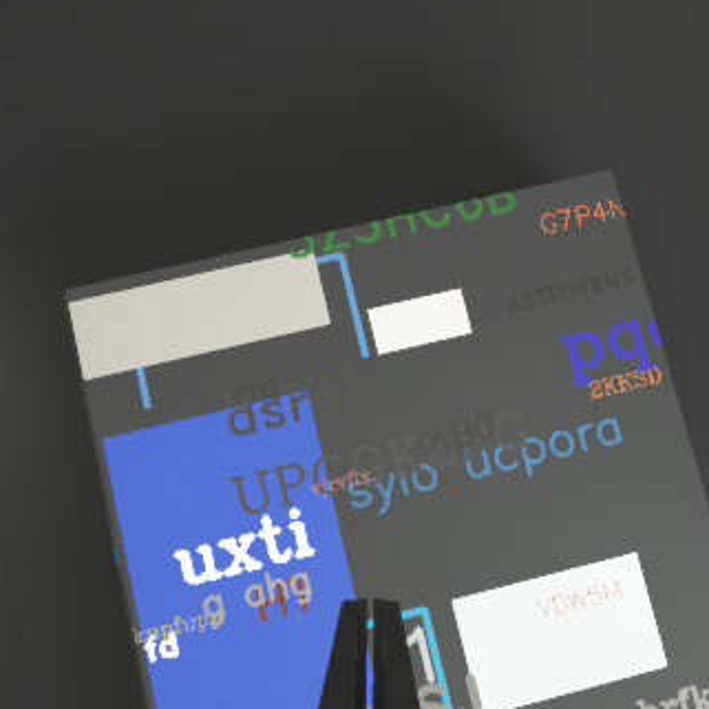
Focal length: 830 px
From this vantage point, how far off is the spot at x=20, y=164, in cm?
19.2 cm.
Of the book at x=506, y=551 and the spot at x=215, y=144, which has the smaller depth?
It's the book at x=506, y=551.
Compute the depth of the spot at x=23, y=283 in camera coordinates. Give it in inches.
The camera is 7.4 in from the spot at x=23, y=283.
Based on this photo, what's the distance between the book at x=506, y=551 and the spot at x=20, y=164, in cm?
It comes to 13.9 cm.
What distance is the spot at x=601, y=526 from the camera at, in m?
0.168 m.
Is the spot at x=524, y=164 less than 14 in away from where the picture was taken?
yes
